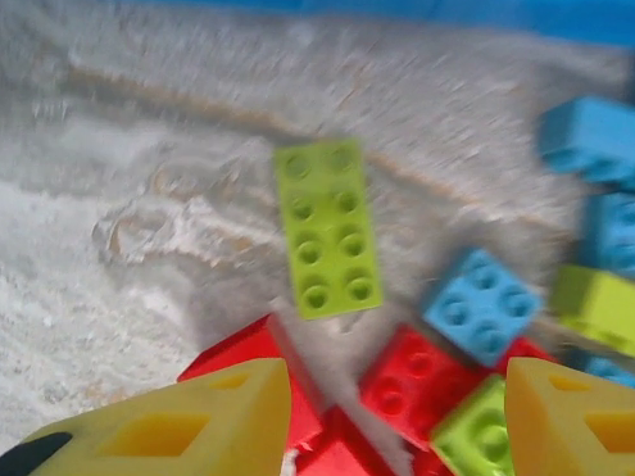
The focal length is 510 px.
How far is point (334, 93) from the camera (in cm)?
19.8
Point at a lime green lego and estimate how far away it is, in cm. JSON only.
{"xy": [322, 184], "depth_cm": 18.6}
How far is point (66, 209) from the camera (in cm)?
18.3
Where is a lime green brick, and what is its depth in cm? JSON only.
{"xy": [470, 440], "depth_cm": 16.2}
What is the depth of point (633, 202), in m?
0.190
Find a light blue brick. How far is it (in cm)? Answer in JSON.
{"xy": [481, 306], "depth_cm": 18.2}
